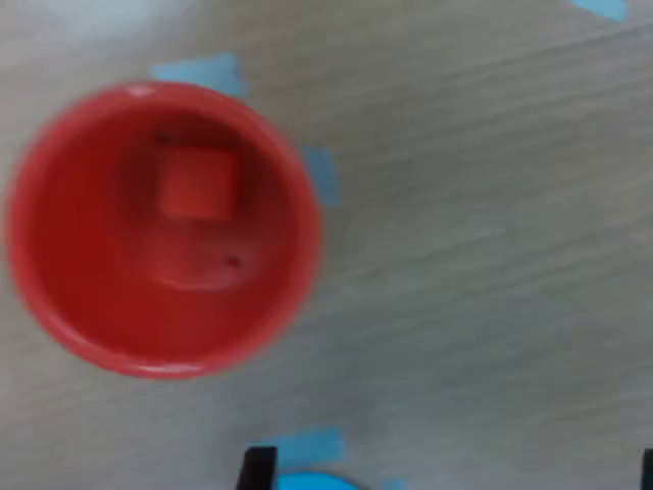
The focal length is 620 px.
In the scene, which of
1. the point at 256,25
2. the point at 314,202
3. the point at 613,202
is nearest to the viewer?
the point at 314,202

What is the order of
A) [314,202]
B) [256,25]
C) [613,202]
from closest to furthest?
1. [314,202]
2. [256,25]
3. [613,202]

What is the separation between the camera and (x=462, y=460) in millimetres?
302

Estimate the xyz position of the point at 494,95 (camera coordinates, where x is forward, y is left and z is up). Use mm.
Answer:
(256, -69, 62)

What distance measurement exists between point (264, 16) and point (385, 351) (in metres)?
0.152

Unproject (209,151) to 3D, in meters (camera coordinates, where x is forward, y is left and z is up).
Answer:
(0.226, 0.042, 0.035)

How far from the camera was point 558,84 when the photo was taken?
25.6 cm

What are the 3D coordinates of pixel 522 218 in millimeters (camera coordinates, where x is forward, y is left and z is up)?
(270, -85, 12)

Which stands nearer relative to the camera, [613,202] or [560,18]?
[560,18]

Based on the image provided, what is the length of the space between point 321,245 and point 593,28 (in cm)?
14.0

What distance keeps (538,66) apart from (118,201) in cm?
17.6

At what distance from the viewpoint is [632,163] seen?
266 mm

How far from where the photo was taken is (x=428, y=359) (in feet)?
0.942

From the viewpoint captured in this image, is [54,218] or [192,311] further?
[192,311]

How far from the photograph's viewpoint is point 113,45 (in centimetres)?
24.5

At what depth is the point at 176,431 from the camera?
0.292 m

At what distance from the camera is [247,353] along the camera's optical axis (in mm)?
203

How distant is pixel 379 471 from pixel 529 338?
3.76 inches

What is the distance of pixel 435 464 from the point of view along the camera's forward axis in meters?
0.302

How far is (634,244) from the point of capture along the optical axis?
276 mm

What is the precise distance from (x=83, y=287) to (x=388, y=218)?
12.5cm

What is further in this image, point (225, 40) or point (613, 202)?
point (613, 202)

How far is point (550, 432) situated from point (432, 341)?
0.075 m
